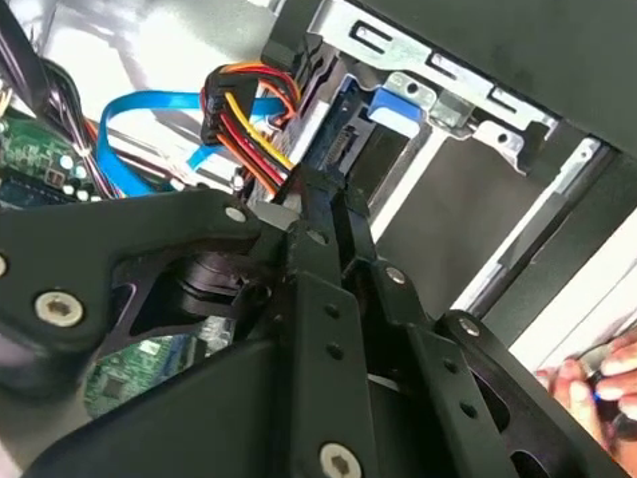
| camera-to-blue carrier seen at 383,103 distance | 17.0 cm. |
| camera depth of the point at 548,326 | 43.5 cm. |
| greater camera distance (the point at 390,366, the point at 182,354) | The point at 182,354. |
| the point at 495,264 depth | 19.4 cm. |
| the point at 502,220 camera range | 20.5 cm. |
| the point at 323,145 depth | 18.7 cm. |
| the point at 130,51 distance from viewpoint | 30.7 cm. |
